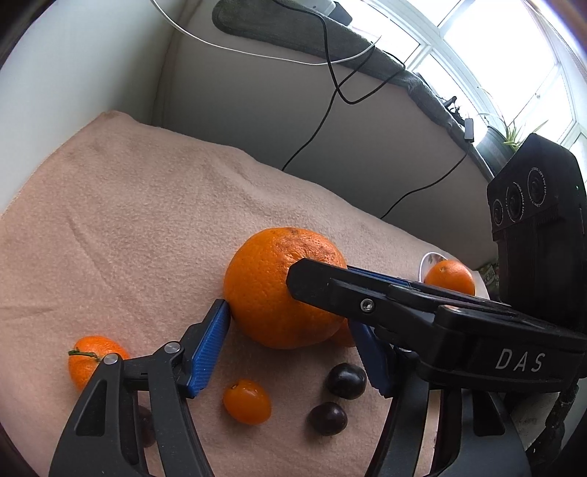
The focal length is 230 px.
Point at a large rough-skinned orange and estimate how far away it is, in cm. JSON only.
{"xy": [263, 308], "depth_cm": 10.2}
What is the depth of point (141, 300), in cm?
10.8
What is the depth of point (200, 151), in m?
0.19
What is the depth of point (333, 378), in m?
0.13
